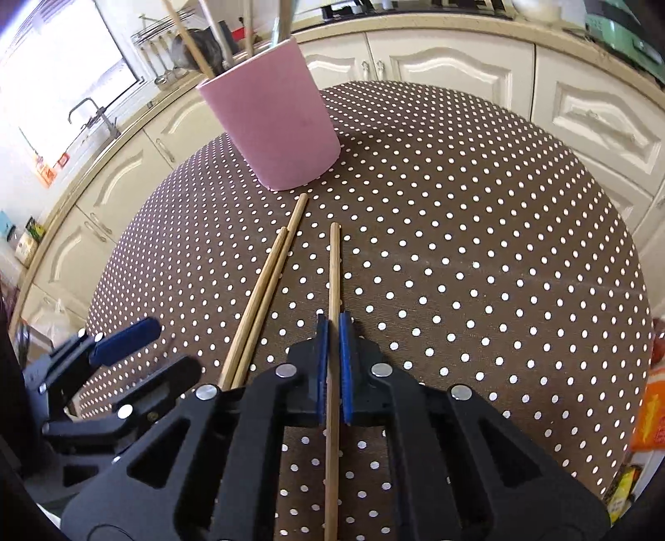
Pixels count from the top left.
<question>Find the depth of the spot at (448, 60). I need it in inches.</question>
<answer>Estimated at 15.8 inches.</answer>
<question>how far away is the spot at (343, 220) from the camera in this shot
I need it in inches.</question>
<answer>The spot at (343, 220) sits about 6.4 inches away.</answer>
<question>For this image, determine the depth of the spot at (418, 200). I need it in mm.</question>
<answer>Close to 154 millimeters.</answer>
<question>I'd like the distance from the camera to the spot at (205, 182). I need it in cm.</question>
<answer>Close to 26.0 centimeters.</answer>
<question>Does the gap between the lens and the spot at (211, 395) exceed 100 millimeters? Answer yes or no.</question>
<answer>No</answer>
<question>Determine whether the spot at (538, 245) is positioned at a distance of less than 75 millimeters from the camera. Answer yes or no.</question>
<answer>No</answer>
